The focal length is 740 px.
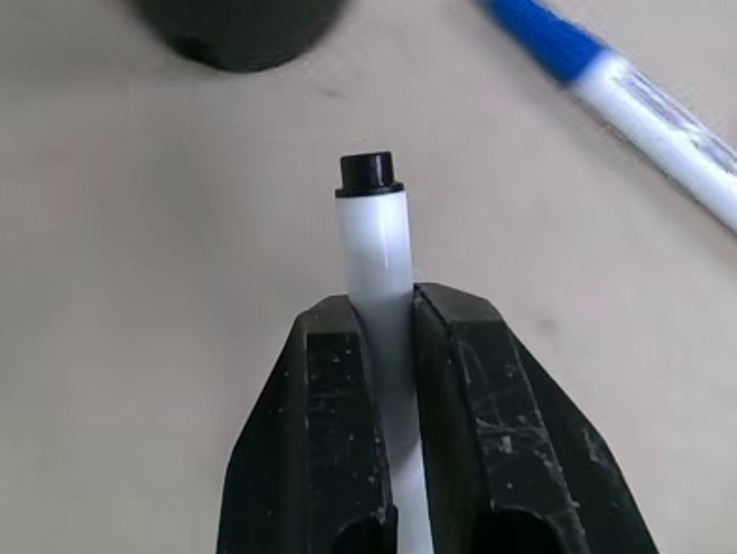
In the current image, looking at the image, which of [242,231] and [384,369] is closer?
[384,369]

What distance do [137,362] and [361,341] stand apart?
0.077 metres

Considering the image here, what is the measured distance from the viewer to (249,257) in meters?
0.150

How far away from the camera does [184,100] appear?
0.492 feet

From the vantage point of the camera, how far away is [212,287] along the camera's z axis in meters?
0.148

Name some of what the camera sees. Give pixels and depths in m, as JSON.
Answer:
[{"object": "black-capped marker", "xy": [373, 229], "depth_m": 0.095}]

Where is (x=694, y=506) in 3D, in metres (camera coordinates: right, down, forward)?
(0.067, 0.047, 0.160)

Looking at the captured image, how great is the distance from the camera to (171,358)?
146 mm

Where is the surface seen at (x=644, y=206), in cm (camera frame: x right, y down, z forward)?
(6.0, -1.5, 16.5)

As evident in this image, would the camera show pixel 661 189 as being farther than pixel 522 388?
Yes

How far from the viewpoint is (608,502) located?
0.065m

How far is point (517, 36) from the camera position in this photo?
160 mm

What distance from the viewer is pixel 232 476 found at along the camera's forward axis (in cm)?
6.7

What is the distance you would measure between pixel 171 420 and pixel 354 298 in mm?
66

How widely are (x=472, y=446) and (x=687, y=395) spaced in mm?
111

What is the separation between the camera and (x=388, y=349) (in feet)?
0.314

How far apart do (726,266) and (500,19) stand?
0.073m

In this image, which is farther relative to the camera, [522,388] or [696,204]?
[696,204]
